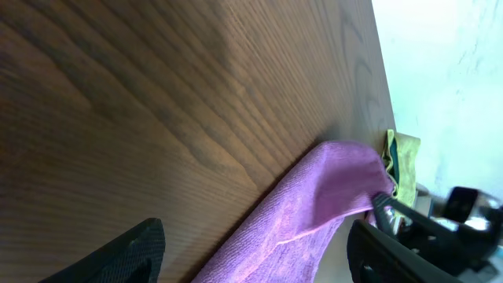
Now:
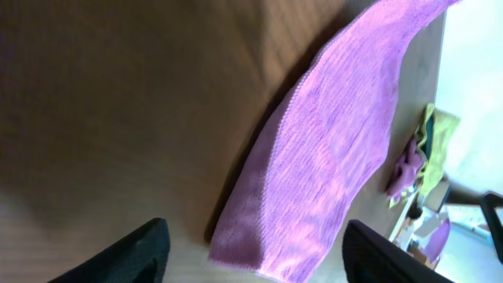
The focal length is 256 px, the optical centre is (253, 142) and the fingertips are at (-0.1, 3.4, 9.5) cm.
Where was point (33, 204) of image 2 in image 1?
out of view
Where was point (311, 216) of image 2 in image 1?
[277, 279]
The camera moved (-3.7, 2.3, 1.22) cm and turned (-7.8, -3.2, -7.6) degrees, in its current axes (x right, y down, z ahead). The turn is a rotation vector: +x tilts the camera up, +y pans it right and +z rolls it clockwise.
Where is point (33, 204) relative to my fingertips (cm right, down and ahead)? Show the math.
Same point in image 1: out of view, so can't triangulate
Estimated depth ≈ 9.7 cm
Right of the camera ≈ -8.5 cm
Down from the camera ≈ 2.4 cm
Offset = (right, down, depth) − fingertips = (-8.5, 2.4, 9.7) − (-0.1, 3.4, 9.5) = (-8.4, -1.0, 0.2) cm
Would the fingertips close on that exact spot? no
